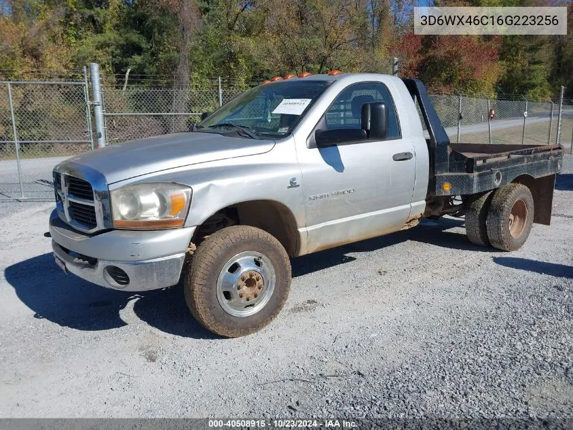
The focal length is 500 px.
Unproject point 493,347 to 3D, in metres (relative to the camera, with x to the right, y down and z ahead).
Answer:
(1.55, 0.99, 3.75)

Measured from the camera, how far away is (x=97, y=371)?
3562 millimetres

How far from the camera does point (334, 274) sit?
17.9 ft

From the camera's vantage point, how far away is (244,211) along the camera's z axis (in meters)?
4.39

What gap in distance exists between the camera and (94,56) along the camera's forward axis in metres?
26.6

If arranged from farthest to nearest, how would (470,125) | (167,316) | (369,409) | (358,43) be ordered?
(358,43) > (470,125) > (167,316) > (369,409)

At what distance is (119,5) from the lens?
96.5 ft

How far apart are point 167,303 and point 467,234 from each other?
12.5 ft

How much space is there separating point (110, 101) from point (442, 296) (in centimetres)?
1458

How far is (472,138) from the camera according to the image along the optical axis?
20693mm

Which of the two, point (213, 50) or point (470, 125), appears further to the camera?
point (213, 50)

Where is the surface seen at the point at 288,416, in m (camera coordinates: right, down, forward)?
(0.01, 1.21, 2.99)

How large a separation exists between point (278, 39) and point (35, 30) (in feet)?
38.7

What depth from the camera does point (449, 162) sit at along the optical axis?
5540 millimetres

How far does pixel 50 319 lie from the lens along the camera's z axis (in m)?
4.42

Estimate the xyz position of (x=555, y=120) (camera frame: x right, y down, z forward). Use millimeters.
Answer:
(16268, -5716, 30324)

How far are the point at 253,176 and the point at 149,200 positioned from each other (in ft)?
2.72

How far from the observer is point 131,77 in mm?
28900

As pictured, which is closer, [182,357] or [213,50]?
[182,357]

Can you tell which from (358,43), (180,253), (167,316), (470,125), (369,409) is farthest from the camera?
(358,43)

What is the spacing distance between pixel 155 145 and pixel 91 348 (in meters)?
1.70

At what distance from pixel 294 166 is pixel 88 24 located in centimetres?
3005

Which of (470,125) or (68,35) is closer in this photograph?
(470,125)
